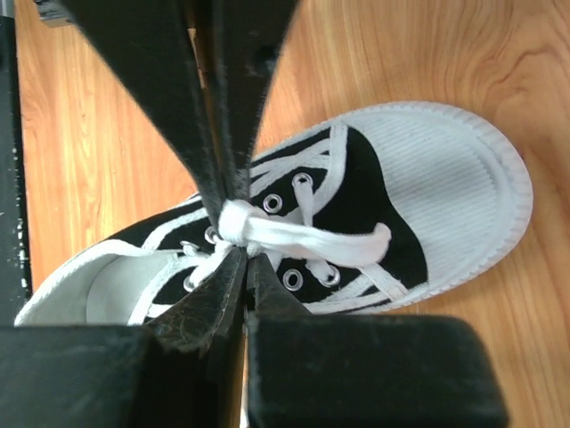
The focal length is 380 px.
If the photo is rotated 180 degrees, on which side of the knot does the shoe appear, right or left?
left
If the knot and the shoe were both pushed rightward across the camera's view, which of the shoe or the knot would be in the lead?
the shoe
